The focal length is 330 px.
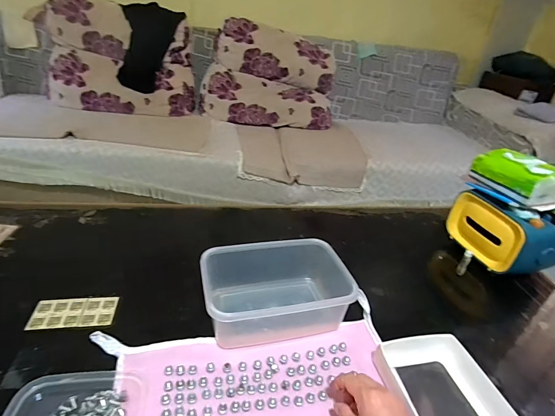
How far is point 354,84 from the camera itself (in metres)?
2.003

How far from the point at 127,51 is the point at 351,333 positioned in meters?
1.585

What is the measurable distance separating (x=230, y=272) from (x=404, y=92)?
1.949 m

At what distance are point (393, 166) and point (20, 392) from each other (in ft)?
4.604

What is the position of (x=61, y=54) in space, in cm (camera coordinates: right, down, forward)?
(-99.9, -71.3, 147.3)

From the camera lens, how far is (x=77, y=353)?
481 millimetres

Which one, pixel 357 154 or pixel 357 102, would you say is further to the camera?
pixel 357 102

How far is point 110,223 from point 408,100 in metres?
1.970

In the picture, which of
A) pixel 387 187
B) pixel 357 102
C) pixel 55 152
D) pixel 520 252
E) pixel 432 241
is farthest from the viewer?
pixel 357 102

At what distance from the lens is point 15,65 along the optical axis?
1533 millimetres

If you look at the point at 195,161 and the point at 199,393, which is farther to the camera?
the point at 195,161

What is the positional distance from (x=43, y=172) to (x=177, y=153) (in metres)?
0.496

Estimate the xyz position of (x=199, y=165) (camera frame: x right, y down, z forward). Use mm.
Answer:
(-304, -167, 1251)

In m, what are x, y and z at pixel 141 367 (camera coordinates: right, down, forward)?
(-0.198, 0.232, 0.472)

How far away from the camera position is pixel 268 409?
17.43 inches

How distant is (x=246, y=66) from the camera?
1.688 m

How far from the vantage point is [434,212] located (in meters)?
0.905

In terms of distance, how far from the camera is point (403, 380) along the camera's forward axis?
1.630 feet

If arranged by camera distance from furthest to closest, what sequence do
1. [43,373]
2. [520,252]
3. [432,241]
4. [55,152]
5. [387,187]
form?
[387,187]
[55,152]
[432,241]
[520,252]
[43,373]

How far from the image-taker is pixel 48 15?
4.655 ft

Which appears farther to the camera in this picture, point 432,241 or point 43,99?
point 43,99

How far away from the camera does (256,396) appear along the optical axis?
45.4 cm

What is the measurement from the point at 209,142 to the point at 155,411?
1100mm
